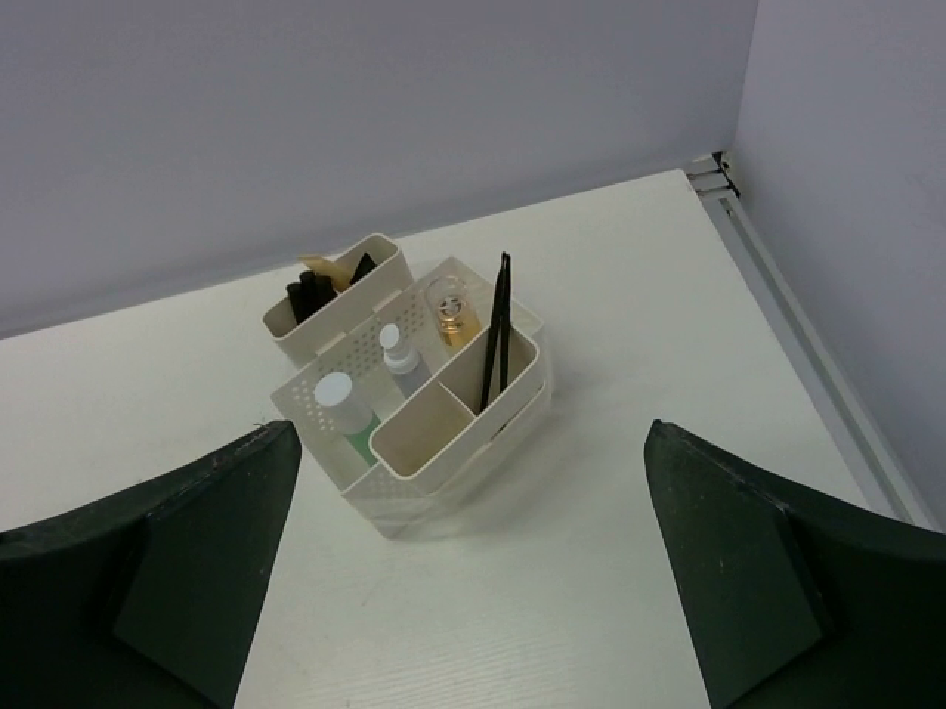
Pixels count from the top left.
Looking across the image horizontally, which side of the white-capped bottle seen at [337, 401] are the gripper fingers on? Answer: right
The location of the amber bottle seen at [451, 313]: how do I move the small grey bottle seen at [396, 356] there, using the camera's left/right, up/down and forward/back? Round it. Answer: right: 4 centimetres, then up: 3 centimetres, then forward: 1 centimetre
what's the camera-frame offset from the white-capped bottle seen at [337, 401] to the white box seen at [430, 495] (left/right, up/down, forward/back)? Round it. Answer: right: 7 centimetres, then down: 6 centimetres, then back: 2 centimetres
